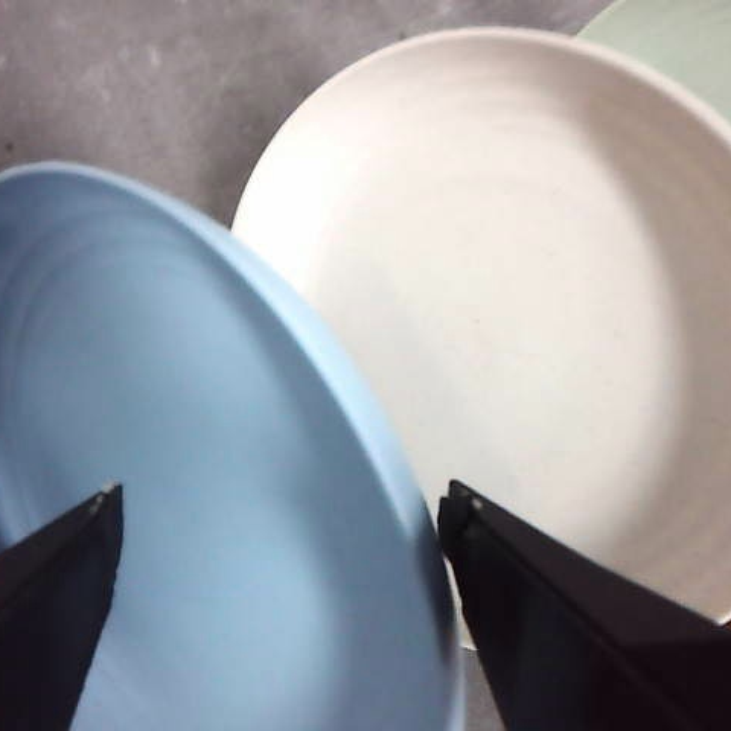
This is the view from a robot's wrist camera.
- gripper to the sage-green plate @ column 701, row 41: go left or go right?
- Pretty sure it's right.
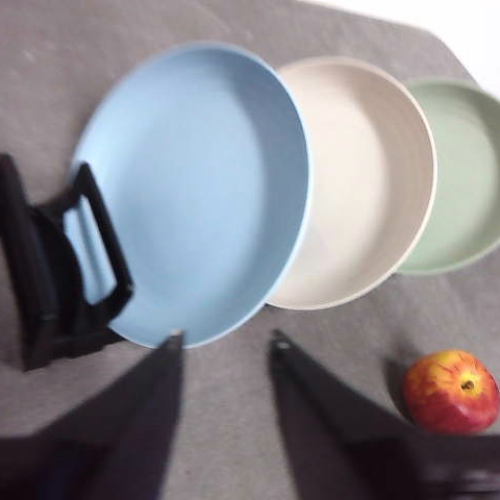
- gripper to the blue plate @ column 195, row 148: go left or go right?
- Pretty sure it's left.
